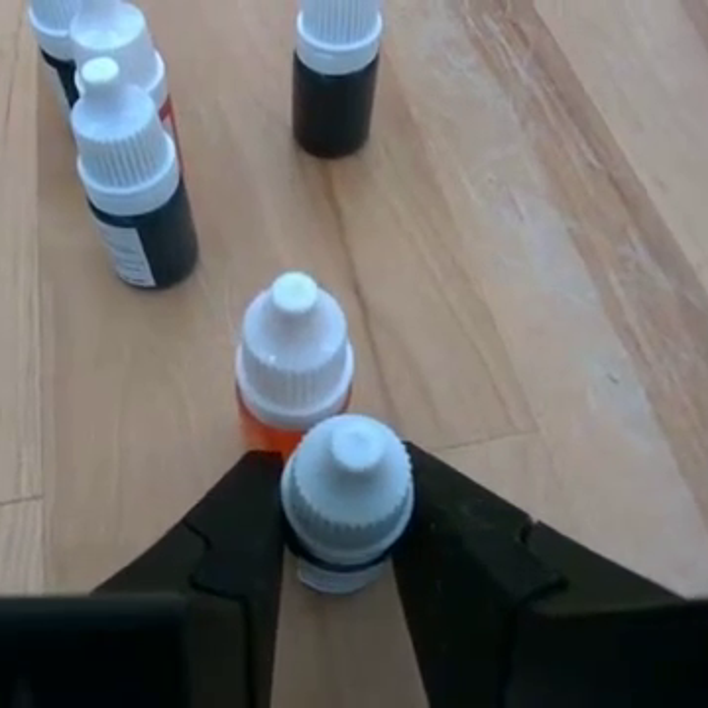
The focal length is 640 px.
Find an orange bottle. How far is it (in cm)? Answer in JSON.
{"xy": [294, 360], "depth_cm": 8.4}
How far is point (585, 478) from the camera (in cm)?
11.7
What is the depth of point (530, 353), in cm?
12.9
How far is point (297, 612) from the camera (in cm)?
10.7
